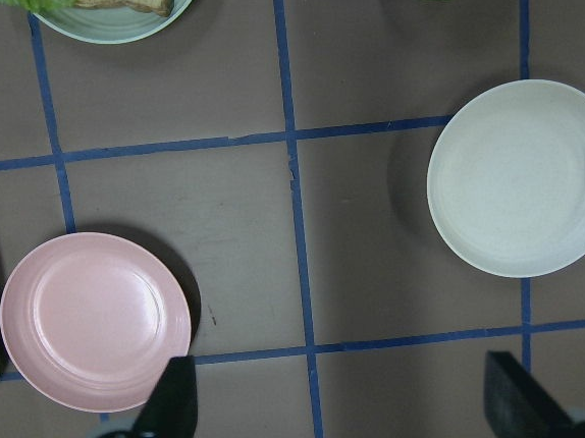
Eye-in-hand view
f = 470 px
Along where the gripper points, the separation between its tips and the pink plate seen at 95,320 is 35.6 centimeters.
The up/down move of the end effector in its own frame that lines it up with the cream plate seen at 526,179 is 3.8 centimeters up.
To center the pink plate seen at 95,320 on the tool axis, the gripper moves 24.2 centimeters left and 12.1 centimeters down.
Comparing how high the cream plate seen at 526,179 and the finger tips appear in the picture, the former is higher.
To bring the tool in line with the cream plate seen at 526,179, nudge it right.
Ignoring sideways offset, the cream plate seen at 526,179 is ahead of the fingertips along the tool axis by 33.7 centimeters.
